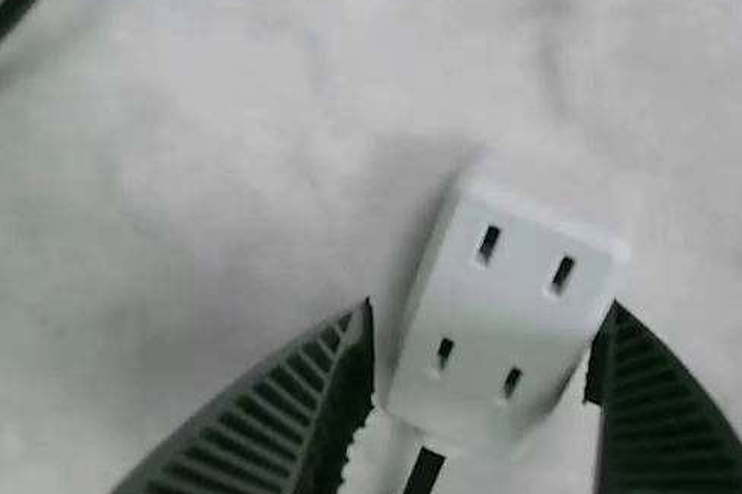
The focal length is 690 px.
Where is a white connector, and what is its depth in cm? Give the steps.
Position in the image: (513, 292)
Edge pixels: (414, 286), (577, 366)
Span in pixels = sqrt((577 - 414)**2 + (366 - 286)**2) = 182 px
Actual span ~ 3.0 cm
Distance from the camera = focal length * actual span / span in pixels = 690 * 3.0 / 182 = 11.4 cm
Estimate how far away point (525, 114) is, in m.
0.11
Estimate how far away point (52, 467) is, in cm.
14.1
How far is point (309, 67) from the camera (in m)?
0.10
